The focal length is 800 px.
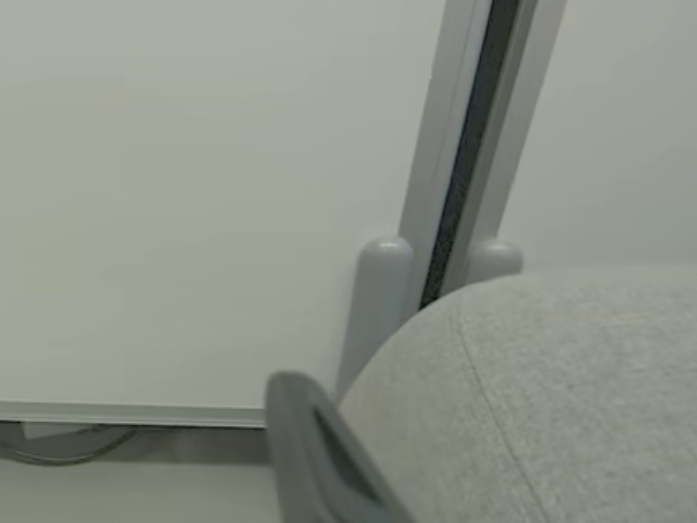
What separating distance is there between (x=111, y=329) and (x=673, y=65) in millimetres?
438

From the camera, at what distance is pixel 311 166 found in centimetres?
59.7

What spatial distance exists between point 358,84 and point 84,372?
1.019ft

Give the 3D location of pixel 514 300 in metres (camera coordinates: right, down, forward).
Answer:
(0.062, 0.016, 0.343)

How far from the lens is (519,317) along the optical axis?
0.327 m

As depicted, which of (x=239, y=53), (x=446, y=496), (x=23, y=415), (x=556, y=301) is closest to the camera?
(x=446, y=496)

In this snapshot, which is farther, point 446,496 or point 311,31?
point 311,31

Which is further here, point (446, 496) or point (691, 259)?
point (691, 259)

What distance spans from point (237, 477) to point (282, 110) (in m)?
0.340

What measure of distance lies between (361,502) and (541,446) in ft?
0.592

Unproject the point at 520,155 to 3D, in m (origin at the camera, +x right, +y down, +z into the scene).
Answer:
(0.116, -0.073, 0.631)

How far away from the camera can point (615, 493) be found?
23.1 cm

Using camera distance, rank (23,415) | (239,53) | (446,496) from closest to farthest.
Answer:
(446,496) < (239,53) < (23,415)

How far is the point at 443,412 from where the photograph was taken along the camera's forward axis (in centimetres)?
29.2

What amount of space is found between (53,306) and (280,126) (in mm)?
223

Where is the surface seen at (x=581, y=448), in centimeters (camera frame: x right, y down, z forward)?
(6.5, 5.5, 25.0)

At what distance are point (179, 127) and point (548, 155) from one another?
26.5cm

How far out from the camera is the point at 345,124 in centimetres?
58.9

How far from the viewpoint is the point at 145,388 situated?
2.138ft

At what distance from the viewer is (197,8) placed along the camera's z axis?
530 mm

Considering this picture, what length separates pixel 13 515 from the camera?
2.024 ft

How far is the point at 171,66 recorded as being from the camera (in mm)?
541

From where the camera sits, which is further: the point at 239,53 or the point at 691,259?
the point at 691,259
